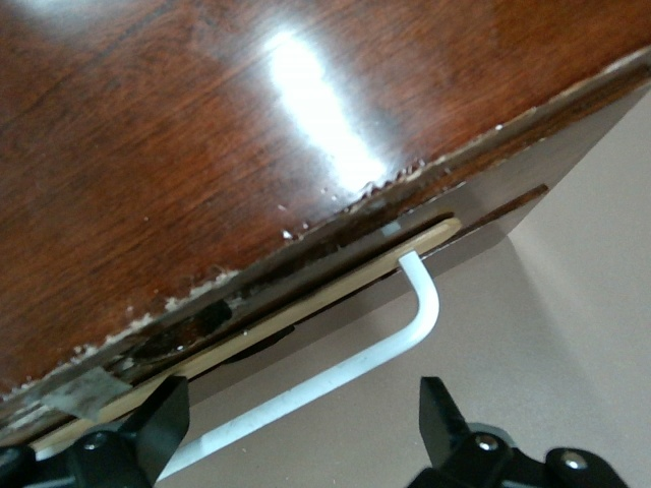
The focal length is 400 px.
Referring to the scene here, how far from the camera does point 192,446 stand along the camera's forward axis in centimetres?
14.3

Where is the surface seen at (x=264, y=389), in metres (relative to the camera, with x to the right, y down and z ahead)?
(-0.048, 0.107, 0.297)

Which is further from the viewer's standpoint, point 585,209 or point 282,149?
point 585,209

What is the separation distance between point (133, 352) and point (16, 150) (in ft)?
0.232

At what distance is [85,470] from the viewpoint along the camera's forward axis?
3.89 inches

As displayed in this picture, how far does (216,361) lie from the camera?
0.508 feet

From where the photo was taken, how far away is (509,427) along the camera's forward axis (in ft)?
0.868

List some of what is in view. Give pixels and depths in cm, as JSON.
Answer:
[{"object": "bar", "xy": [278, 405], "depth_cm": 14.2}]

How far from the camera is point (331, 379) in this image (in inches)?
5.55

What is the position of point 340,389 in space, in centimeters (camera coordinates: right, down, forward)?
(0.8, 10.4, 28.9)

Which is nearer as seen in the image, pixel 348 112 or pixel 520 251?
pixel 348 112

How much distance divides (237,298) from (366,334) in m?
0.195

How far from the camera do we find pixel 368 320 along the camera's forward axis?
0.298 metres

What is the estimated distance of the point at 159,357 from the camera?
0.130m

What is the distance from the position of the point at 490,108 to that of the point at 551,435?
0.251 m

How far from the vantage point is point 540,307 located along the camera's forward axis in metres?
0.280

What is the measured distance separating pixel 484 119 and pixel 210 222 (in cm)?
7.4
